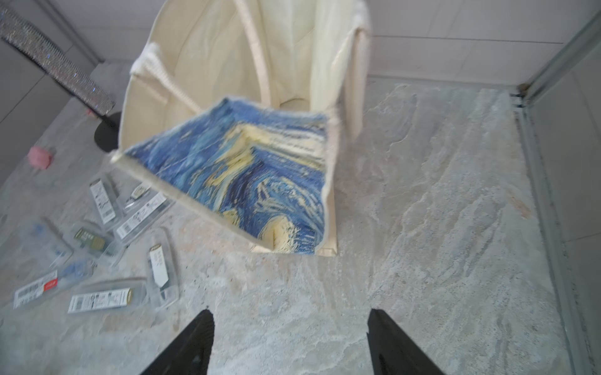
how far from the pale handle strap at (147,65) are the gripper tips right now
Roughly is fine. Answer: Around 21 cm
